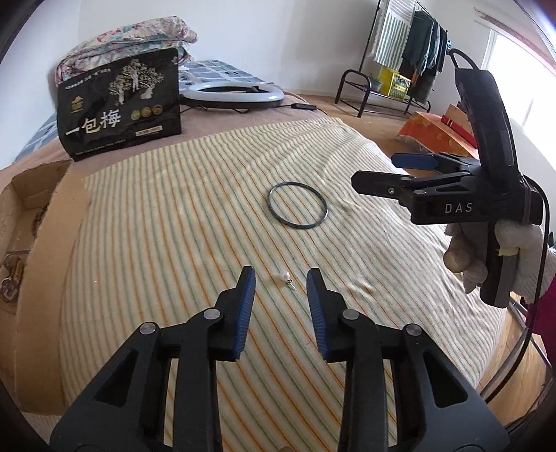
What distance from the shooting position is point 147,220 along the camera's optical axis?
18.8 cm

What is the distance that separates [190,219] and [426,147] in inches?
64.59

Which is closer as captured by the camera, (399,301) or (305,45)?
(399,301)

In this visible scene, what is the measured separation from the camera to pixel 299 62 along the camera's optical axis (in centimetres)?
150.5

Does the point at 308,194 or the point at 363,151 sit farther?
the point at 363,151

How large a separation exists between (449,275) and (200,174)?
1.121ft

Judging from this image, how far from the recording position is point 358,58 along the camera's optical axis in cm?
164.9

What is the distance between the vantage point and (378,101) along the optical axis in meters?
2.04

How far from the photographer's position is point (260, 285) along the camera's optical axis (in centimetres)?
16.9

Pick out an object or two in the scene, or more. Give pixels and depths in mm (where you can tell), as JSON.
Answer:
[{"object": "striped cloth", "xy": [195, 208], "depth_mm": 210}, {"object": "small pearl earring", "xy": [286, 277], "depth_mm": 176}, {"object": "cardboard box", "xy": [42, 250]}, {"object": "dark thin bangle", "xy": [298, 205]}]

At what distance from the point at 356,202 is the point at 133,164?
30.8 centimetres

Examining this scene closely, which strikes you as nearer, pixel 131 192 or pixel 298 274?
pixel 298 274

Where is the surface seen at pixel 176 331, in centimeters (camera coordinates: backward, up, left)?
(-7.0, -4.5, 4.1)

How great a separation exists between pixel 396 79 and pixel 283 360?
90.87 inches

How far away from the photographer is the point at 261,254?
0.19 meters

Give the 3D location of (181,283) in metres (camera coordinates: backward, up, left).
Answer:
(-0.155, -0.052, 0.078)

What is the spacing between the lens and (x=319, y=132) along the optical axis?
37.4cm

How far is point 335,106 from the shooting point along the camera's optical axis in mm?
1689
